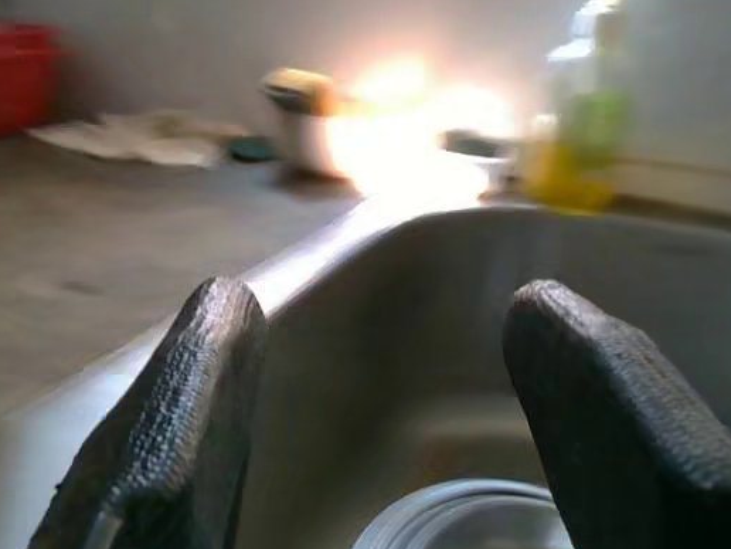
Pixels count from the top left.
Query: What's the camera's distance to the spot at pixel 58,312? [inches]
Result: 9.9 inches.
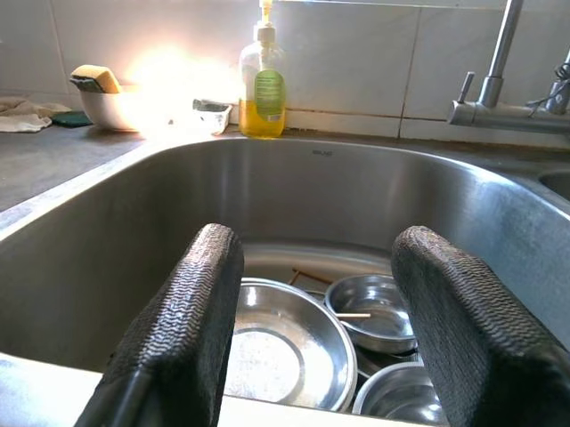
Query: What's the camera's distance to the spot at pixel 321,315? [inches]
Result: 15.2 inches.
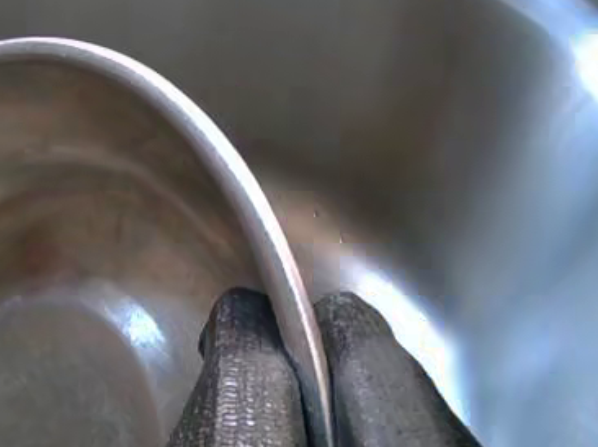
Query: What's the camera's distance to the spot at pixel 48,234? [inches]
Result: 6.1 inches.
